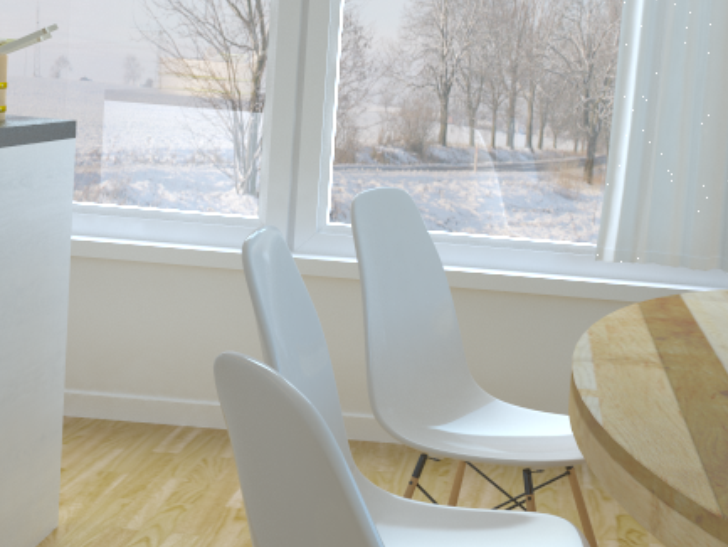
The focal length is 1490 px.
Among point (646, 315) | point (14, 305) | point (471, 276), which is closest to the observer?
point (646, 315)

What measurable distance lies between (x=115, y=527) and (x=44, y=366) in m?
0.46

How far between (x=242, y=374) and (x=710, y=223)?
3211 millimetres

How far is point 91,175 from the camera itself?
182 inches

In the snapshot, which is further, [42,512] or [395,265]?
[42,512]

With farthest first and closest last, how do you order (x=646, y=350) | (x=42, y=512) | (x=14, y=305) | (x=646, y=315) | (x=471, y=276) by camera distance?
(x=471, y=276)
(x=42, y=512)
(x=14, y=305)
(x=646, y=315)
(x=646, y=350)

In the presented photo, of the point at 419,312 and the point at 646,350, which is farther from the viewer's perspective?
the point at 419,312

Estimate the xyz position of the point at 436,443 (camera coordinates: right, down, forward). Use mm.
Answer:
(132, 308, 2706)

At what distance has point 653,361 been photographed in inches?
86.5

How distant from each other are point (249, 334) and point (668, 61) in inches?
58.5

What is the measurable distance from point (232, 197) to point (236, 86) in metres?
0.34

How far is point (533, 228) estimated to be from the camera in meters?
4.48

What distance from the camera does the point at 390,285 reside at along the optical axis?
2.84 m

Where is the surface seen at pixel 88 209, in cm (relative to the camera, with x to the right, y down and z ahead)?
(-83, -20, 463)

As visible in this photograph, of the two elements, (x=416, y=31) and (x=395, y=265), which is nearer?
(x=395, y=265)

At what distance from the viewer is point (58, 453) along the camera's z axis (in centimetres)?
355

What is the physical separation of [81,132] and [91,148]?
6 cm

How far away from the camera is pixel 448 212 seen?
4.51m

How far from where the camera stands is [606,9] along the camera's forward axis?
4.37 meters

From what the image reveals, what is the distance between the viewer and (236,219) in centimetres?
458

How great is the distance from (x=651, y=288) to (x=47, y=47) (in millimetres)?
1949

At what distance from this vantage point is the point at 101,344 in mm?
4597

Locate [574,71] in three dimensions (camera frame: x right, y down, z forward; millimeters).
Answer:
(628, -604, 4407)
